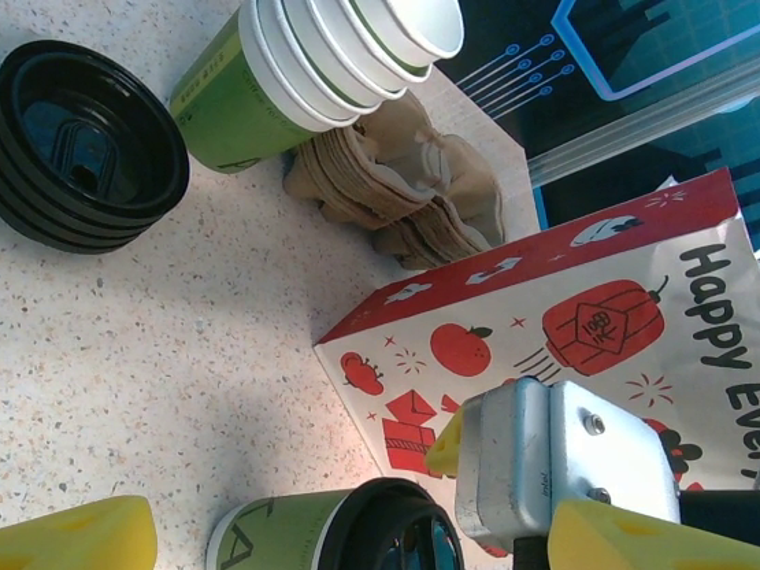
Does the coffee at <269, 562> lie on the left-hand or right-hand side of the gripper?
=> To line up with the coffee at <269, 562>, the gripper must shift left.
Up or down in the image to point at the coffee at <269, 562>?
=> Pointing the TCP at the coffee at <269, 562> means moving it in the image down.
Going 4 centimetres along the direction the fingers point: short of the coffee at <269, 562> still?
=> yes
